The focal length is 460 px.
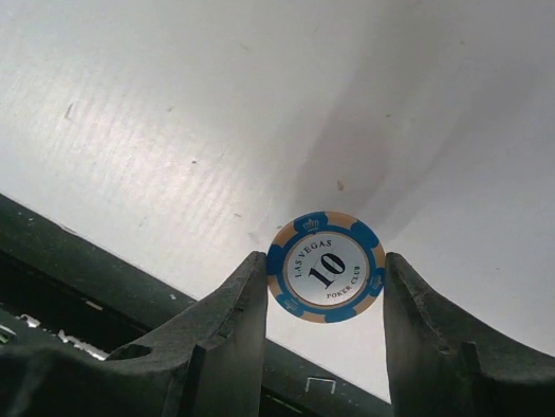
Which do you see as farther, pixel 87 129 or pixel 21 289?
pixel 21 289

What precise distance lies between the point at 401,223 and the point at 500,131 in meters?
0.048

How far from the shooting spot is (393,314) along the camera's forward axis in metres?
0.110

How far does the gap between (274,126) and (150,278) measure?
81 mm

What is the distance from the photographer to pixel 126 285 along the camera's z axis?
19.4 centimetres

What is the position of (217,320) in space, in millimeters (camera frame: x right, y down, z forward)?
(-11, 22, 91)

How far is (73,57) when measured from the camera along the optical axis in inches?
6.15

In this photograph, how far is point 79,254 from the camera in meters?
0.193

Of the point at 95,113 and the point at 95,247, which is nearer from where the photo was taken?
the point at 95,113

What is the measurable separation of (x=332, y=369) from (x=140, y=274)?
0.087 metres

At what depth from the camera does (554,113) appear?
0.147 metres

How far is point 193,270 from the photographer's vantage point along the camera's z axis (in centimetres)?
17.8

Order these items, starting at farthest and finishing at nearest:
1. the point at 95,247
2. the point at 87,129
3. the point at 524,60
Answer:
the point at 95,247, the point at 87,129, the point at 524,60

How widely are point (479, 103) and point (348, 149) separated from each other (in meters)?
0.048

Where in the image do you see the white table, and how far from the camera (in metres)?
[515,112], 0.148 metres

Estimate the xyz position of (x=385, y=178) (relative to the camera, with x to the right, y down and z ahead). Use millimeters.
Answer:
(39, -11, 160)

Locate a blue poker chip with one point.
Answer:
[326, 269]

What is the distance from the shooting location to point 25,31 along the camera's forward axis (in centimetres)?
15.5

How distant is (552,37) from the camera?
139 millimetres
